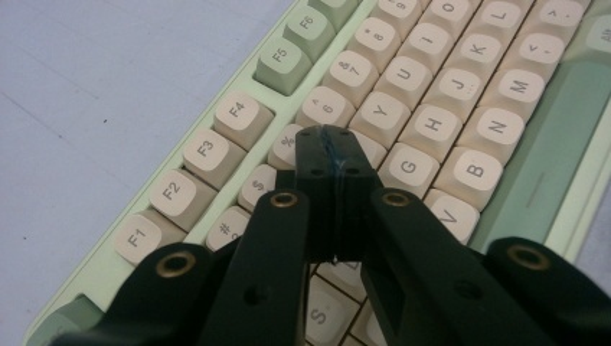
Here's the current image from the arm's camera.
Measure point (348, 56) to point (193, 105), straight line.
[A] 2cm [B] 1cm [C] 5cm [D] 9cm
D

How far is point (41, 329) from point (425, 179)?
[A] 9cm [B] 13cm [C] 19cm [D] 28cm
B

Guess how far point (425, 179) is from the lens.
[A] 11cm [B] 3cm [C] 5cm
A

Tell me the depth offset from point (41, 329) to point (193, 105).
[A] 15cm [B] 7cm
B

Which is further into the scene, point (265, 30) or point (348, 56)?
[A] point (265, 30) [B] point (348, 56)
A

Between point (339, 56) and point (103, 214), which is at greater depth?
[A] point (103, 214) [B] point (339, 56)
A

